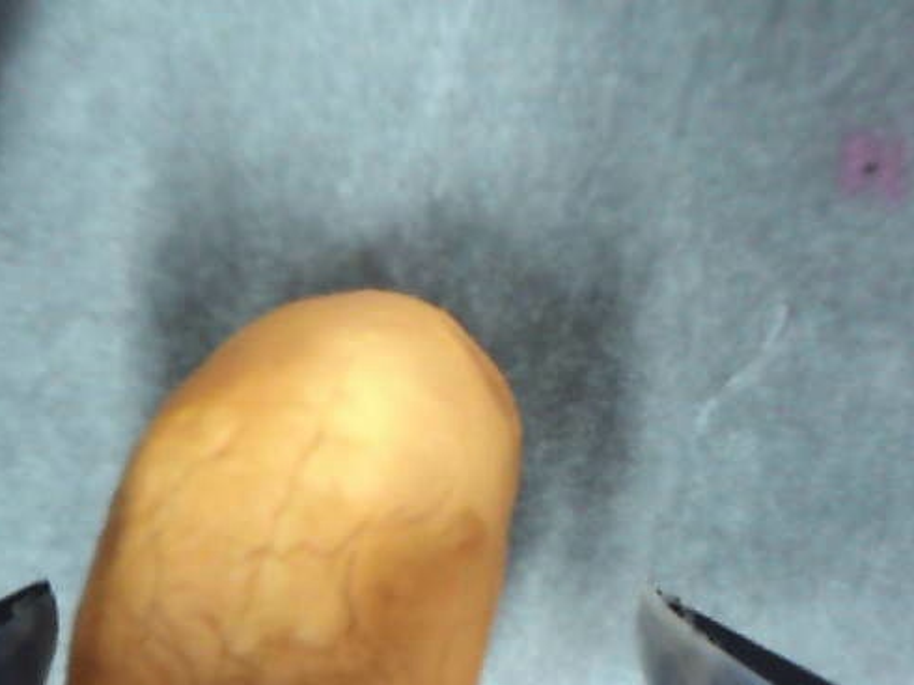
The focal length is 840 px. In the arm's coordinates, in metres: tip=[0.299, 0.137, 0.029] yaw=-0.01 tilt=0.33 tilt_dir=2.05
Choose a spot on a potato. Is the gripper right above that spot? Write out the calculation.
Potato: pixel (288, 603)
Going straight down, the gripper lands at: (362, 605)
Error right in the image ≈ -0.001 m
Error up in the image ≈ 0.012 m
Image right, in the arm's axes = (cos(yaw), sin(yaw)) = (cos(-0.01), sin(-0.01)) = (1.000, -0.010)
Image up, in the arm's axes = (-sin(yaw), cos(yaw)) = (0.010, 1.000)
Move = error right * image right + error up * image up = -0.001 * (1.000, -0.010) + 0.012 * (0.010, 1.000) = (-0.001, 0.012) m
Target = tip + move = (0.299, 0.137) + (-0.001, 0.012) = (0.298, 0.149) m
Distance to move = sqrt((-0.001)^2 + 0.012^2) = 0.012 m
Lined up (within 0.02 m)? 0.012 < 0.02, so yes
